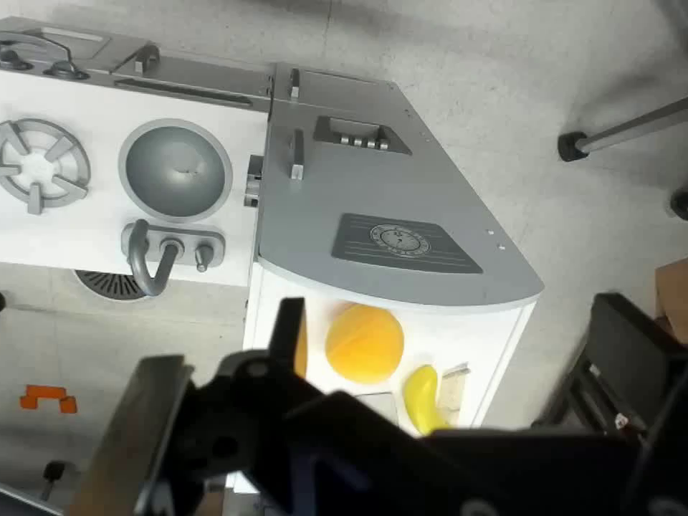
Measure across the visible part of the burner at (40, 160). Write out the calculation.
Physical span ≈ 10.7 cm
Endpoints: (13, 195), (65, 130)
Span in the image = √((65 − 13)² + (195 − 130)²) = 83 px
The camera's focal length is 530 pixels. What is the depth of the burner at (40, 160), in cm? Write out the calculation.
Distance from the camera = focal length × physical span / span in the image = 530 × 10.7 / 83 = 68.3 cm
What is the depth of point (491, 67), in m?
1.177
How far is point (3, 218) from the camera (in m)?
0.700
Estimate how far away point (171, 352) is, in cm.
157.2
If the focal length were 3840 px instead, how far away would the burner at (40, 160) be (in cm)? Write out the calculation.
Distance from the camera = focal length × physical span / span in the image = 3840 × 10.7 / 83 = 495.0 cm
